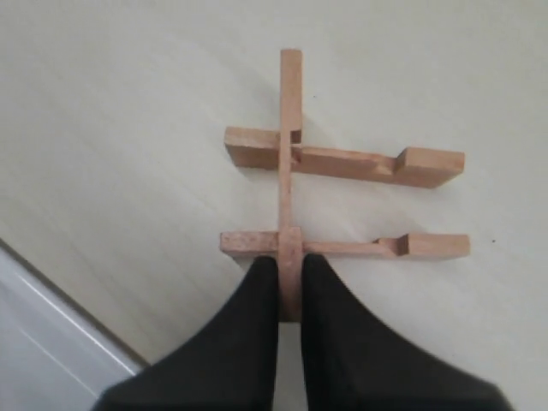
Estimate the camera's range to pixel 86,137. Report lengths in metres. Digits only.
0.162
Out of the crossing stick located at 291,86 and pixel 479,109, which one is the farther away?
pixel 479,109
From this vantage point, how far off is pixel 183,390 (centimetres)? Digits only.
5.6
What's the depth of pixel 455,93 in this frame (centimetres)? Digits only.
16.4
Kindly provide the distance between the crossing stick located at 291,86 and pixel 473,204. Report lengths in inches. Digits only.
3.3
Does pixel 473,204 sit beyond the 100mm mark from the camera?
Yep.
